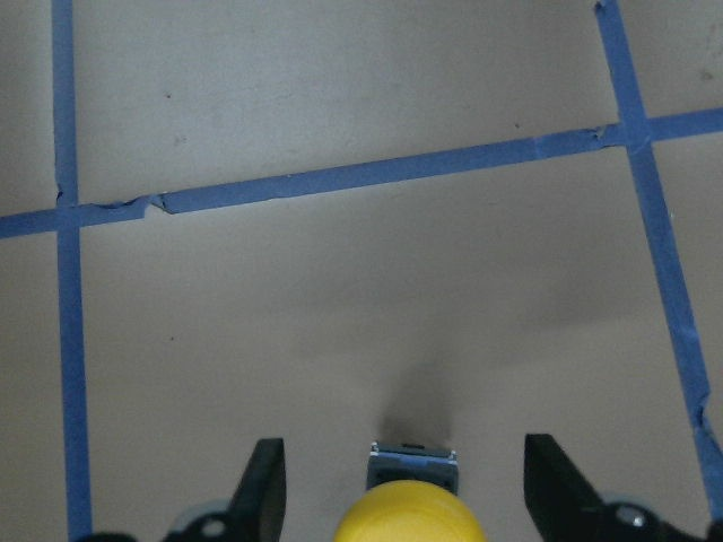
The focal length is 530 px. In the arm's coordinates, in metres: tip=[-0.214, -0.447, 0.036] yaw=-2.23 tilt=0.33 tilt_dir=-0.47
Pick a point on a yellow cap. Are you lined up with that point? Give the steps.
Yellow cap: at (409, 517)
Spot straight below the gripper: (402, 452)
Gap right in the picture ≈ 0.001 m
Gap up in the picture ≈ -0.009 m
Picture right, in the arm's axes = (cos(yaw), sin(yaw)) = (cos(-2.23), sin(-2.23)) = (-0.612, -0.790)
Picture up, in the arm's axes = (-sin(yaw), cos(yaw)) = (0.790, -0.612)
Move = gap right × picture right + gap up × picture up = 0.001 × (-0.612, -0.790) + (-0.009) × (0.790, -0.612) = (-0.008, 0.005) m
New position = tip + move = (-0.214, -0.447) + (-0.008, 0.005) = (-0.222, -0.442) m
Length of the move = √((-0.008)² + 0.005²) = 0.009 m
Lined up (within 0.02 m)? 0.009 < 0.02, so yes
